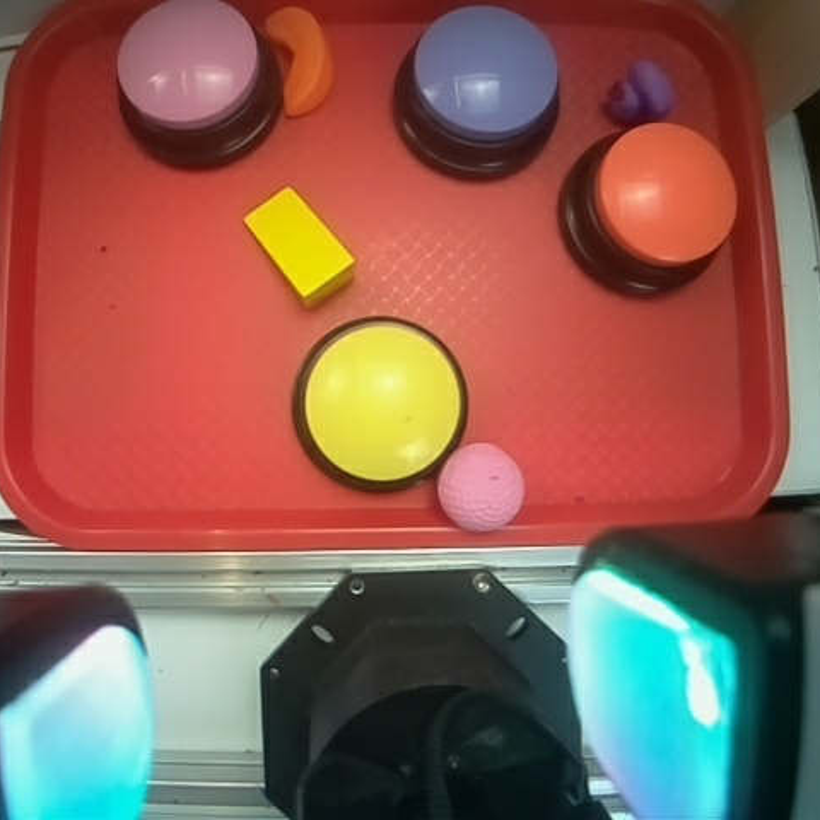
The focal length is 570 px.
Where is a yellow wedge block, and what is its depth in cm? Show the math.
Position in the image: (299, 243)
Endpoints: (276, 264), (327, 227)
Span in pixels = √((327 - 276)² + (264 - 227)²) = 63 px
Actual span ≈ 3.1 cm
Distance from the camera = focal length · actual span / span in pixels = 570 · 3.1 / 63 = 28.0 cm
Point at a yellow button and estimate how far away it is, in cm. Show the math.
Position in the image: (381, 402)
Endpoints: (318, 344), (440, 466)
Span in pixels = √((440 - 318)² + (466 - 344)²) = 173 px
Actual span ≈ 8.0 cm
Distance from the camera = focal length · actual span / span in pixels = 570 · 8.0 / 173 = 26.4 cm
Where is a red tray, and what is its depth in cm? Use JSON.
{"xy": [118, 479], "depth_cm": 28.8}
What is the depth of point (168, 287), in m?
0.291
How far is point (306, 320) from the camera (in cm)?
29.0
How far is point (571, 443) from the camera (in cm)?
28.9
